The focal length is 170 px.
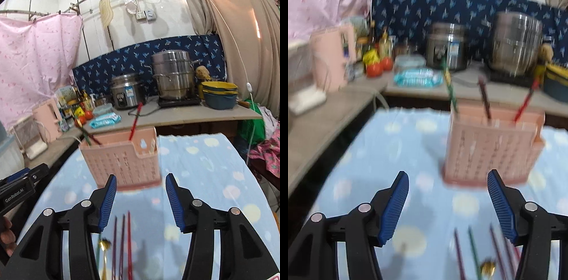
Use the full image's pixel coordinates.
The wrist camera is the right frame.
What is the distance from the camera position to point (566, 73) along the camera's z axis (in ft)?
2.192

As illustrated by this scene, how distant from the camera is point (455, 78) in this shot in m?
0.790

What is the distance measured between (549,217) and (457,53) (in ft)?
2.949

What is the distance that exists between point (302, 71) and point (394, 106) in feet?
1.358

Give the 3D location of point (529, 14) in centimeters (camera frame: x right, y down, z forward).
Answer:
(63.9, -81.1, 76.9)

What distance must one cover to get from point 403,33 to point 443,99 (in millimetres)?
748

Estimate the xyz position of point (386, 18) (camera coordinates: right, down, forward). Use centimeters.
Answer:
(-31.8, -84.4, 98.9)

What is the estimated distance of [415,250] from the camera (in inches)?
8.81

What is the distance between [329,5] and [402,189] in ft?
3.224

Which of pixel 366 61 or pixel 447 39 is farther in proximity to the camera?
pixel 366 61

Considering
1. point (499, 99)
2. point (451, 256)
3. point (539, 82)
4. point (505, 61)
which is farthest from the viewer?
point (539, 82)

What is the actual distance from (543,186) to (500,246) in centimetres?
17.9

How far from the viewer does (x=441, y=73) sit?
82.8 centimetres

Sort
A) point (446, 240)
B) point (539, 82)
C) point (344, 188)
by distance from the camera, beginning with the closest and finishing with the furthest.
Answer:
point (446, 240) → point (344, 188) → point (539, 82)

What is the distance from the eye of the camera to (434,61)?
84.2 cm

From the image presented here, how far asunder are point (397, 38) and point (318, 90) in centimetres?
80.3

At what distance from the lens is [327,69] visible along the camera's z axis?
52.9 centimetres

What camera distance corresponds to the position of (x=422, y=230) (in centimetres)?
25.0

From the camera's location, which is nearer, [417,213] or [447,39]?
[417,213]

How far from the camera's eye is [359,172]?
1.103 feet

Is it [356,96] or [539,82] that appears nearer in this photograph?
[356,96]

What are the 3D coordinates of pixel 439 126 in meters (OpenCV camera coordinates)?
(0.032, -0.038, 0.484)

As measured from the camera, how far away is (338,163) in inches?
13.95
